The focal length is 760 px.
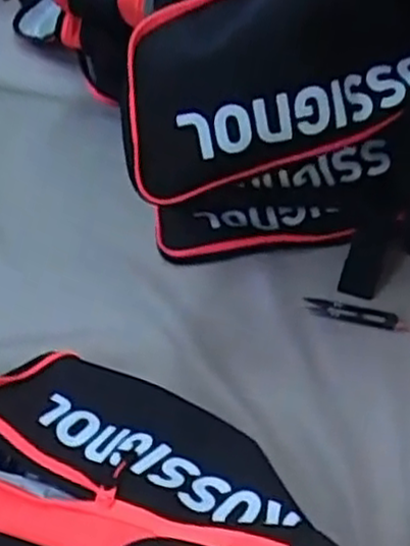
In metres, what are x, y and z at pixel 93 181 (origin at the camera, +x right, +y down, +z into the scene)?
(-0.132, -0.107, 0.910)

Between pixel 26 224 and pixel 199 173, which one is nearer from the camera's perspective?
pixel 199 173

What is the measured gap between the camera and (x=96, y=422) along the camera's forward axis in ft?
2.159

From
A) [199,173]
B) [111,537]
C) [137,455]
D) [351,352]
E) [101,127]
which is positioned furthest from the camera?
[101,127]

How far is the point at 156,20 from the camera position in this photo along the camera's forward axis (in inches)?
26.60

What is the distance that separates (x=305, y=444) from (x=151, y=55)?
376 millimetres

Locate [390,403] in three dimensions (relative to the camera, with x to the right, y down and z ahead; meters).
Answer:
(0.179, 0.127, 0.728)

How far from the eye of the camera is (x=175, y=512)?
552 mm

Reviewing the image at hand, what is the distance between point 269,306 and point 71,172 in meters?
0.308

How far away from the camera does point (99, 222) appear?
0.879 metres

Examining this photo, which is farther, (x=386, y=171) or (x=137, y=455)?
(x=386, y=171)

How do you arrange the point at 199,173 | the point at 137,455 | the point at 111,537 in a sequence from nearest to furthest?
the point at 111,537, the point at 137,455, the point at 199,173

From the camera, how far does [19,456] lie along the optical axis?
625mm

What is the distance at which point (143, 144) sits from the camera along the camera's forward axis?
2.210 feet

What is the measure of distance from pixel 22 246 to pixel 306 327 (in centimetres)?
34.1

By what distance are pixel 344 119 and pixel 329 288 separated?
20.2 centimetres

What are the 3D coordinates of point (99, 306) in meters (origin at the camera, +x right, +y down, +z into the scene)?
(-0.113, 0.036, 0.815)

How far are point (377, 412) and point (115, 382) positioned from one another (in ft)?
0.828

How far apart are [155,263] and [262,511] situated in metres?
0.362

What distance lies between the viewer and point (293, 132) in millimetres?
673

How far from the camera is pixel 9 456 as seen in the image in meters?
0.626

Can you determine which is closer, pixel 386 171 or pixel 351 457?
pixel 351 457

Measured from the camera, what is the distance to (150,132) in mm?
672
